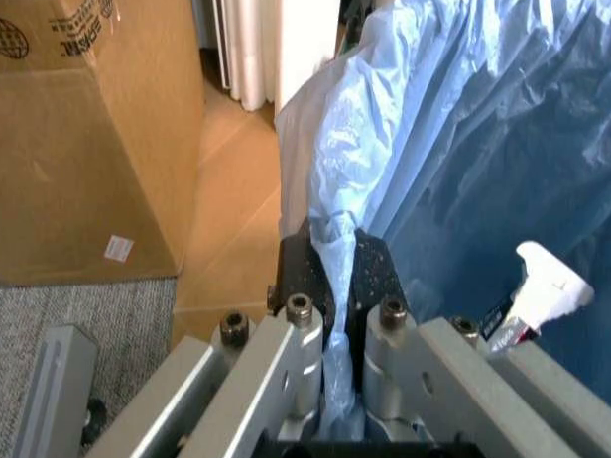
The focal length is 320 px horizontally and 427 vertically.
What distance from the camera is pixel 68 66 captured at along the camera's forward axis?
0.252 m

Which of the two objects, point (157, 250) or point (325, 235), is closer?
point (325, 235)

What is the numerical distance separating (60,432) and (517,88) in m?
0.452

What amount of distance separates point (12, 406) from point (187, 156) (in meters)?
0.338

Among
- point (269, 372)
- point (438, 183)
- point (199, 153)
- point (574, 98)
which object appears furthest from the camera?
point (199, 153)

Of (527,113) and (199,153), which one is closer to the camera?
(527,113)

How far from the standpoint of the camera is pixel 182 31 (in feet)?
1.556

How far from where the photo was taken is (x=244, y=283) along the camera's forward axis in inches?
19.61

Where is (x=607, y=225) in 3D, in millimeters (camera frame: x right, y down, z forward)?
(182, -2, 195)

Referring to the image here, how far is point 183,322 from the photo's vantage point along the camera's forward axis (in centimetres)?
46.5

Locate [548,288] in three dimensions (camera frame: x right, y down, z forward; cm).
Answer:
(15.3, 2.8, 20.3)

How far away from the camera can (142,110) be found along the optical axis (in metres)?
0.347

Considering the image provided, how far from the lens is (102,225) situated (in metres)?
0.383

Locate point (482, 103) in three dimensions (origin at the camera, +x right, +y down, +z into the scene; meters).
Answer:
(0.097, -0.052, 0.176)

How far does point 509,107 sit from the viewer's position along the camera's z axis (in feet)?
0.592

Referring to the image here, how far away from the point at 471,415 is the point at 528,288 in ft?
0.589

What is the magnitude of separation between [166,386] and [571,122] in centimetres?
22.0

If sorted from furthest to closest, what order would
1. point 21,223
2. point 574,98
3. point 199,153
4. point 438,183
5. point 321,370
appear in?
point 199,153 → point 21,223 → point 438,183 → point 574,98 → point 321,370

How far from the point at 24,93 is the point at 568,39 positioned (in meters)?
0.377

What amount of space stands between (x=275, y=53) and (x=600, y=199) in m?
0.475

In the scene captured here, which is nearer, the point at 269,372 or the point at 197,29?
the point at 269,372

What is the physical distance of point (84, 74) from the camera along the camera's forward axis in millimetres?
258

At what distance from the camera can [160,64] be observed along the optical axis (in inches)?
15.51
